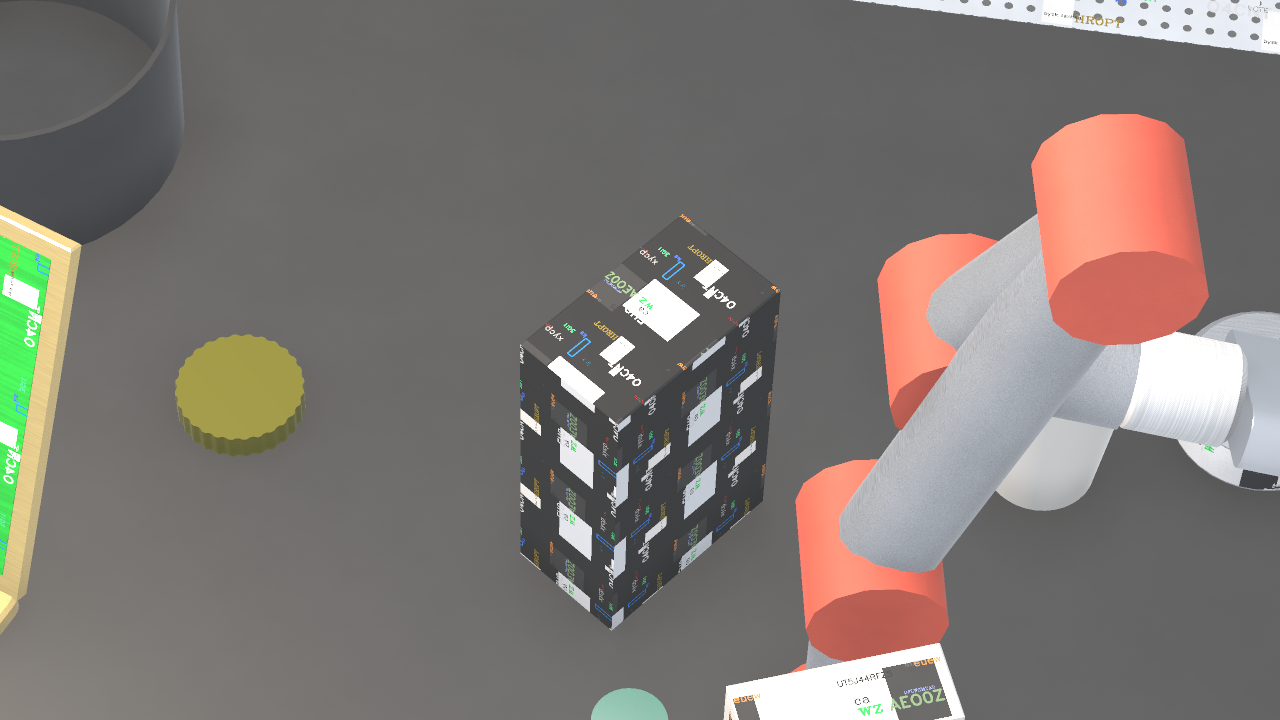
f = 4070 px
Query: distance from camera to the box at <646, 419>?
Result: 5.7 feet.
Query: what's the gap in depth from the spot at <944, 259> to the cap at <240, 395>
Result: 1.0 feet.
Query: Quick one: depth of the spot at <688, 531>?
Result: 6.1 feet.
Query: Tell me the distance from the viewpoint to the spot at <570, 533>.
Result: 6.0 feet.
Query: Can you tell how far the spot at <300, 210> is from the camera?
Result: 6.6 feet.
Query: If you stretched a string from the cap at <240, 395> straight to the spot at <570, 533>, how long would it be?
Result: 0.6 feet.
